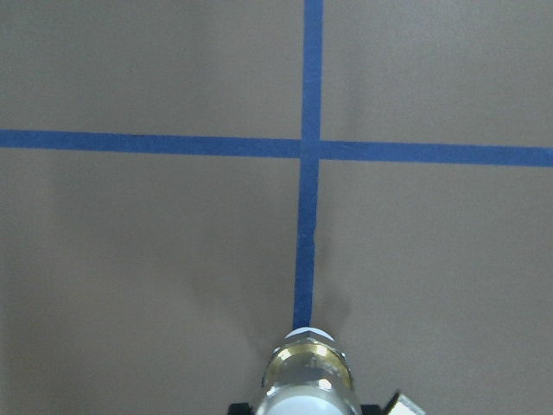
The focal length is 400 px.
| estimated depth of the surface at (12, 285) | 8.9 inches |
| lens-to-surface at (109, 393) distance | 8.8 inches |
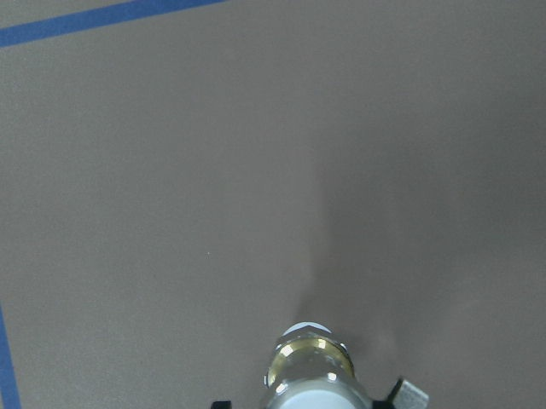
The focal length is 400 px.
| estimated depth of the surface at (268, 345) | 8.5 inches |
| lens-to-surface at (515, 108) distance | 8.2 inches |
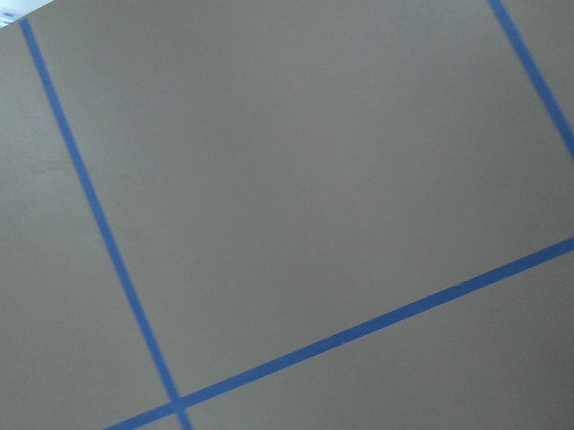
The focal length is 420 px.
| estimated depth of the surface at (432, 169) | 14.1 inches |
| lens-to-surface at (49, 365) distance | 15.5 inches |
